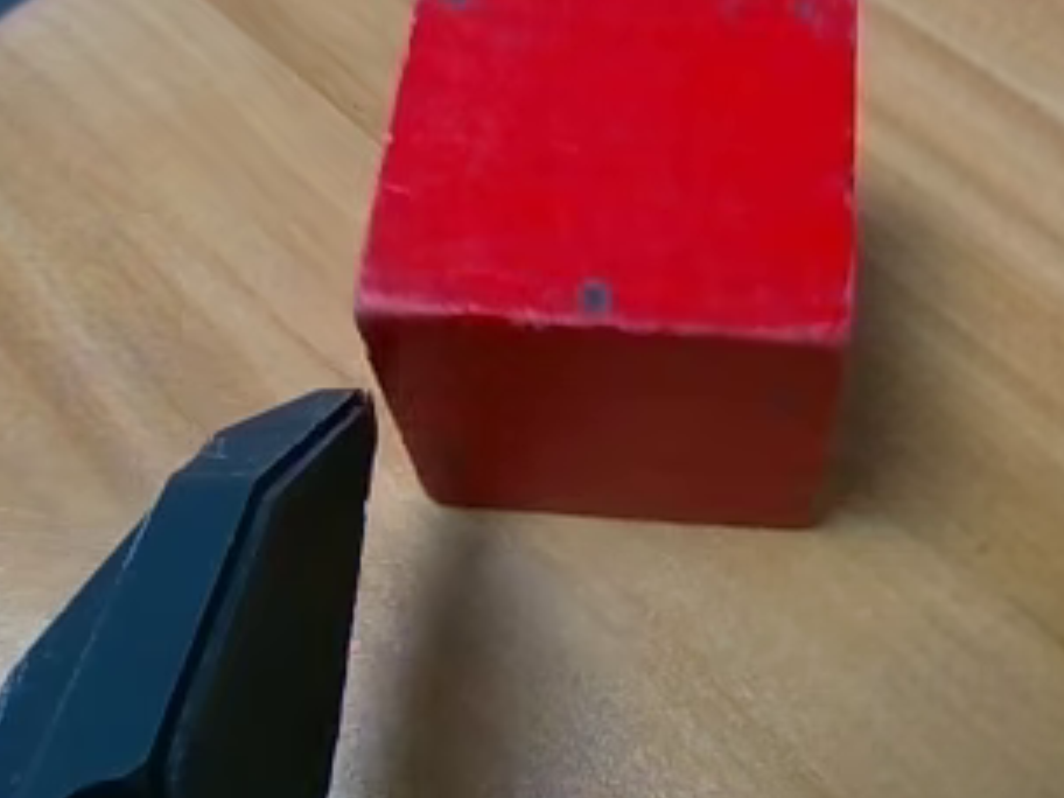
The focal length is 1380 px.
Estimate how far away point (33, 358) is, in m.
0.15
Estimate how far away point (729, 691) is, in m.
0.13
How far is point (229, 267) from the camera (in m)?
0.15
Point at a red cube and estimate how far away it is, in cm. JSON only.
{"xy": [610, 180], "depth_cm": 11.2}
